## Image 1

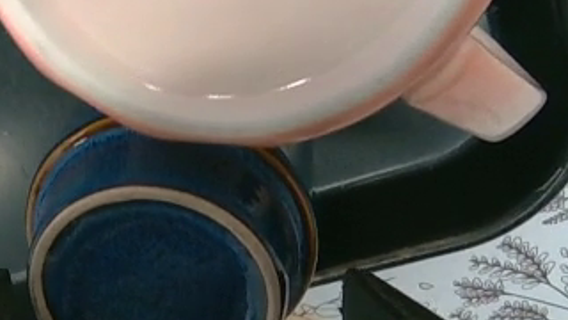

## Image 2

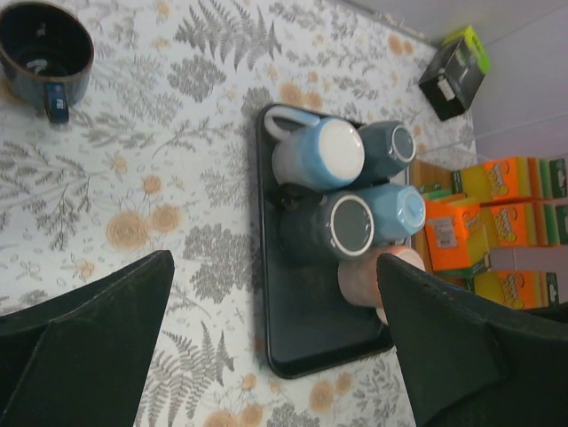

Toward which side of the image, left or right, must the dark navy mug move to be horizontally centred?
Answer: Right
